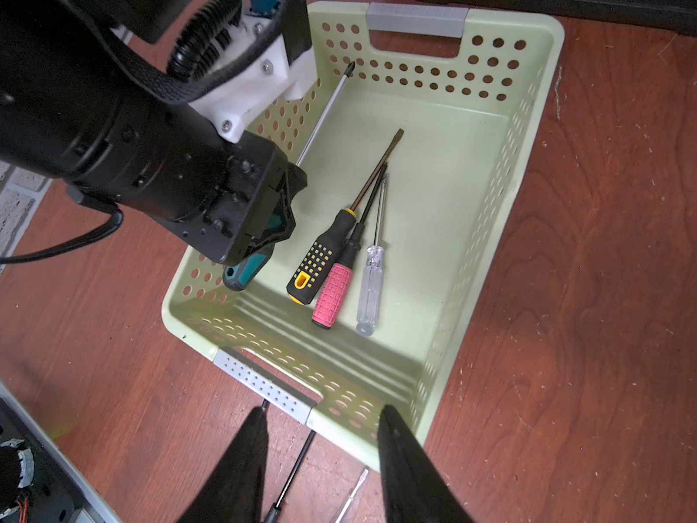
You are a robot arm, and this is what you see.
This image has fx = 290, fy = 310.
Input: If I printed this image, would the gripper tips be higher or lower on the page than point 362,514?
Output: higher
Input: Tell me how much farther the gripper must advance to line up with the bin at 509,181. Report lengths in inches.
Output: 4.8
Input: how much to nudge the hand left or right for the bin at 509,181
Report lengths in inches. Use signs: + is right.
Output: 4.4
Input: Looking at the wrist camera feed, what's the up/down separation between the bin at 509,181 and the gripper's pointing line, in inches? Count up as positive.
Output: 1.8
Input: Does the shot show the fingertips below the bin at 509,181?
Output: yes
